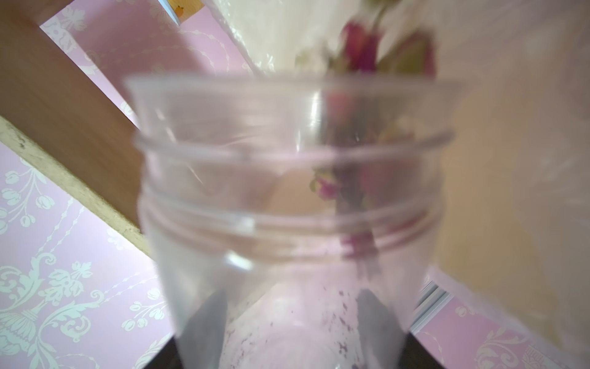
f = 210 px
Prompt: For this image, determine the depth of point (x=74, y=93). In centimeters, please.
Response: Approximately 24.0 cm.

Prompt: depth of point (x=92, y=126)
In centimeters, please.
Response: Approximately 22.4 cm.

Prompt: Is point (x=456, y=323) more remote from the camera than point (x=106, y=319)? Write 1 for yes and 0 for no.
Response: 1

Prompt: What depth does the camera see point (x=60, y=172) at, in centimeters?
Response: Approximately 15.7 cm.

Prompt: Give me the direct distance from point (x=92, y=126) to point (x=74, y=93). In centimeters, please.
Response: Approximately 5.7 cm.

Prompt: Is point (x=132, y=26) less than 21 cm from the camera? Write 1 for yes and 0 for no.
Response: 0

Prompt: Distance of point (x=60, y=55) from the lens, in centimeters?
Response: Approximately 27.5 cm.

